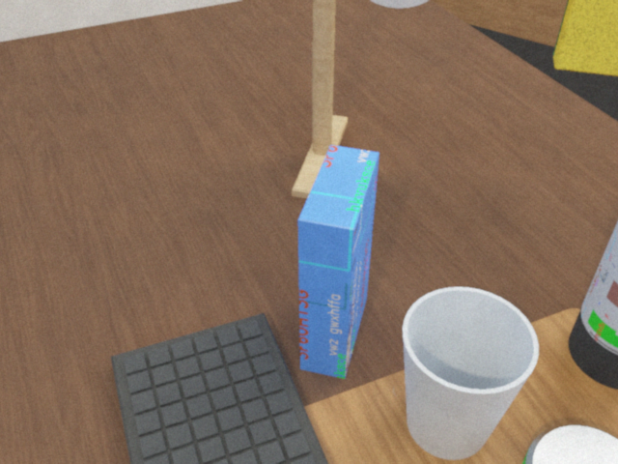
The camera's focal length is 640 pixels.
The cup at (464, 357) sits 0.486 m from the camera.
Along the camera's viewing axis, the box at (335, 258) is 0.436 m out.
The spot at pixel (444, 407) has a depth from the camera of 0.412 m.
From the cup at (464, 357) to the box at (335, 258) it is 0.137 m.
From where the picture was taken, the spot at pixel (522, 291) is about 0.596 m away.
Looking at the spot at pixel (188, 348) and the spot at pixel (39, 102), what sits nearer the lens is the spot at pixel (188, 348).
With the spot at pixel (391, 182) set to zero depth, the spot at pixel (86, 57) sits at 0.221 m.
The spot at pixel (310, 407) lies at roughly 0.502 m from the camera.
